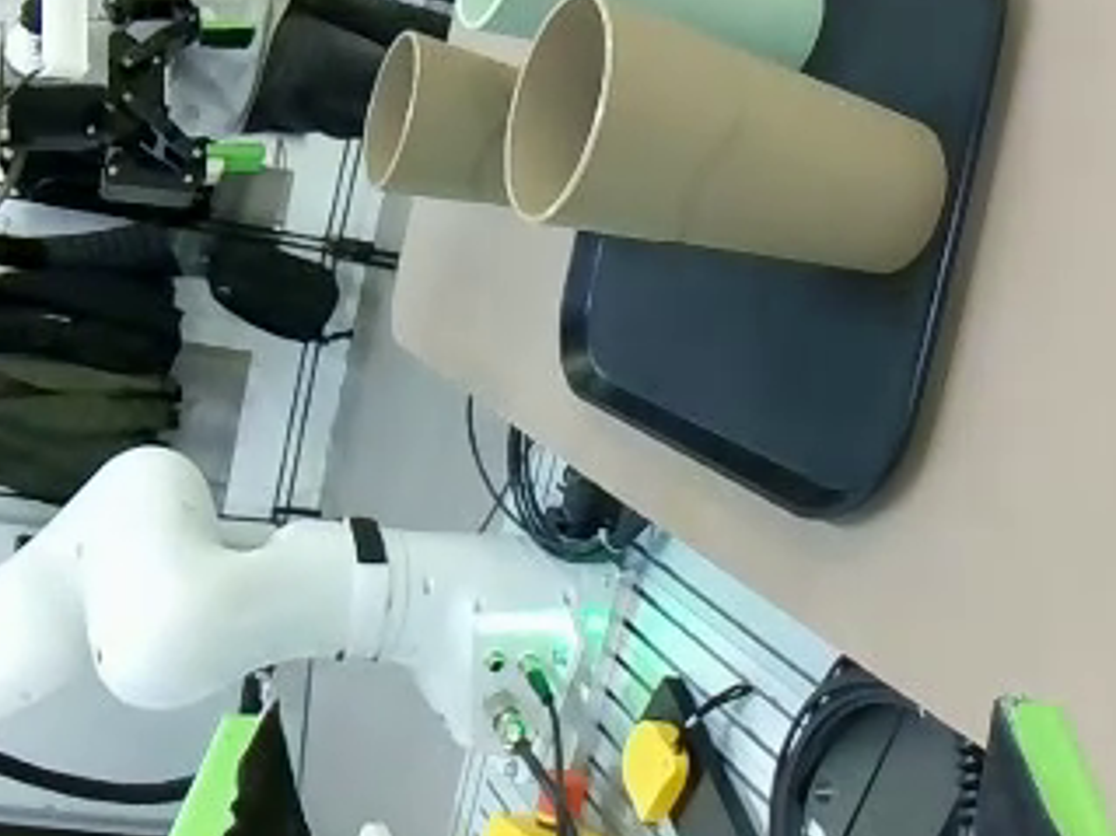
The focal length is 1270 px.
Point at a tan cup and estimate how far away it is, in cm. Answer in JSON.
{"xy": [659, 134], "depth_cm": 42.2}
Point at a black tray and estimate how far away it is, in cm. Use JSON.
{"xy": [767, 369], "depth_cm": 58.9}
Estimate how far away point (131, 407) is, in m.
3.97
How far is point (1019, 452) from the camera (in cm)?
43.6
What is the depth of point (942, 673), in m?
0.45
